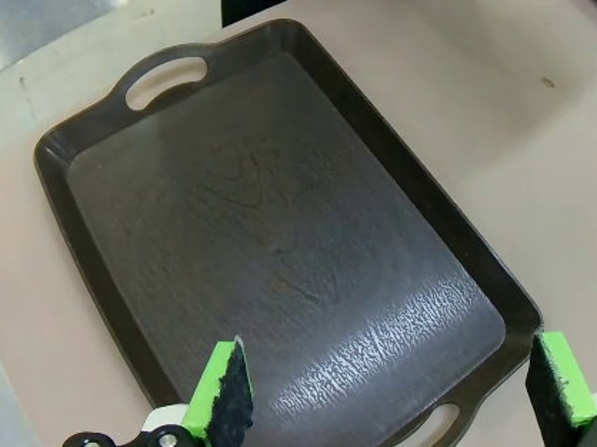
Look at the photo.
pixel (213, 14) or pixel (437, 76) nearer to camera Pixel (437, 76).
Please verify whether the lens is less than 60 cm from pixel (490, 407). Yes.
What distance is pixel (244, 323) from the camera at? 40.2 cm.
Camera-wise, pixel (69, 272) or pixel (453, 119), which is closer? Pixel (69, 272).
